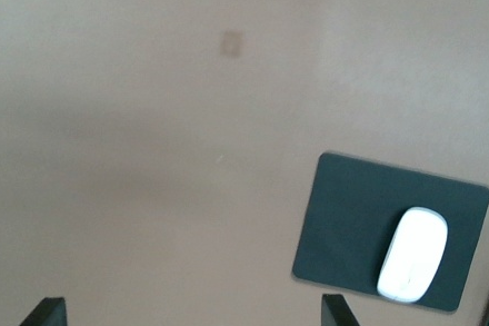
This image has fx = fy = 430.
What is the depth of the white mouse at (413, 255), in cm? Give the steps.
True size ≈ 11.8 cm
Endpoints: (396, 300), (432, 210)
Size in the image = √((432 − 396)² + (300 − 210)²) = 97 px
Distance from the camera = focal length × true size ÷ size in the image = 430 × 11.8 ÷ 97 = 52.3 cm
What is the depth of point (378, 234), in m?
0.520
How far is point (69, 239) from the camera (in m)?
0.538
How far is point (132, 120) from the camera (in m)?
0.514
